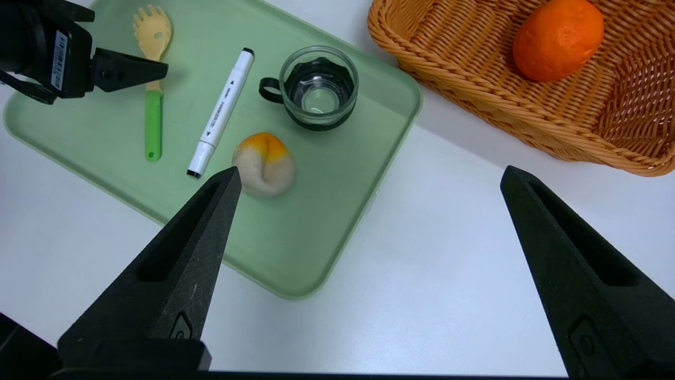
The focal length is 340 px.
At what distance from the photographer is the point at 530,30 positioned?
328mm

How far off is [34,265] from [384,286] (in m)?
0.34

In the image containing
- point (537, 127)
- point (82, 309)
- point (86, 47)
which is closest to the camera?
point (86, 47)

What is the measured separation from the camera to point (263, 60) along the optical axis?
1.266 feet

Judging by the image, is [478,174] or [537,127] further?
[478,174]

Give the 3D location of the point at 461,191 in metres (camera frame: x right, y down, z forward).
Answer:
(0.128, -0.001, 0.361)

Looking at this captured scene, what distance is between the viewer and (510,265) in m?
0.34

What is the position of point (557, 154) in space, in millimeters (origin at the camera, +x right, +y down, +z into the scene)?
(225, -39, 352)

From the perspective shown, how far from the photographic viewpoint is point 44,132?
1.177 feet

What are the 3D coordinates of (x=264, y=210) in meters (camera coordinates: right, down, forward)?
(-0.076, 0.019, 0.348)

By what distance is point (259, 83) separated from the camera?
379 millimetres

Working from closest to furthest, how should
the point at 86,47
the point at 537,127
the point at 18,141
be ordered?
1. the point at 86,47
2. the point at 537,127
3. the point at 18,141

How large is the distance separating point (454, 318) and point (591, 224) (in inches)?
7.12

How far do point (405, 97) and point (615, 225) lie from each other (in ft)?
0.86

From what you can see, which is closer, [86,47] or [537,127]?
[86,47]

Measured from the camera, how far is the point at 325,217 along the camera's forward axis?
0.35 m

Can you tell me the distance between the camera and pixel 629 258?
0.35 metres

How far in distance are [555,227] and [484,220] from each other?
0.28 metres

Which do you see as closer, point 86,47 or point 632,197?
point 86,47

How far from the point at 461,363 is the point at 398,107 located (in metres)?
0.27

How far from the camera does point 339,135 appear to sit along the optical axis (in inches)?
14.50

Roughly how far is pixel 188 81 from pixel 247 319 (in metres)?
0.26

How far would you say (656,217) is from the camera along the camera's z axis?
363 mm
